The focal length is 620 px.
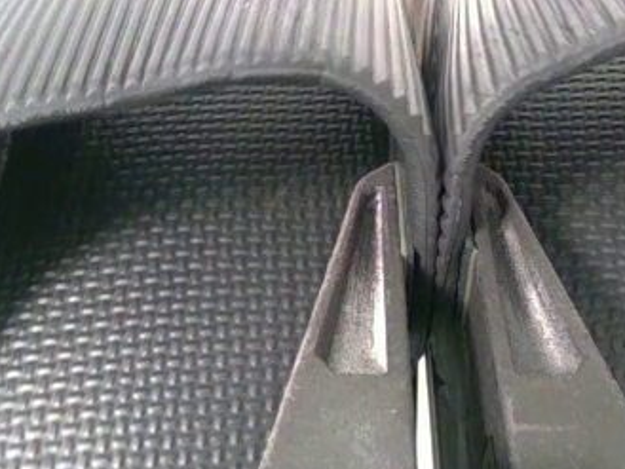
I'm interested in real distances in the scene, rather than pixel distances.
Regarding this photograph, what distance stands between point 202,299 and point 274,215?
0.073 feet

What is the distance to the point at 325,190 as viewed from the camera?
0.430 feet

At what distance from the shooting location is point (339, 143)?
12.7 cm

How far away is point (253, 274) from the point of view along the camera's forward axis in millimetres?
127

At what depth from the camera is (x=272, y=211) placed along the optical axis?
0.132 meters

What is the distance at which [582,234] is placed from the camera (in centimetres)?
12.3

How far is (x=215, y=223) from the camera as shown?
134mm

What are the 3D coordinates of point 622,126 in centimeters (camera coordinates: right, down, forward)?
(6.6, -2.3, 12.5)

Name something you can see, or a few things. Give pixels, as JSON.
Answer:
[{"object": "slippers", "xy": [181, 105]}]

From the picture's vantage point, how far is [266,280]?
12.6cm

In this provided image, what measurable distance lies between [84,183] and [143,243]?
0.066 feet

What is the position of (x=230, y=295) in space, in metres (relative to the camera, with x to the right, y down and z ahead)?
(-0.016, 0.012, 0.126)

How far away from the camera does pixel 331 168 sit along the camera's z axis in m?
0.131
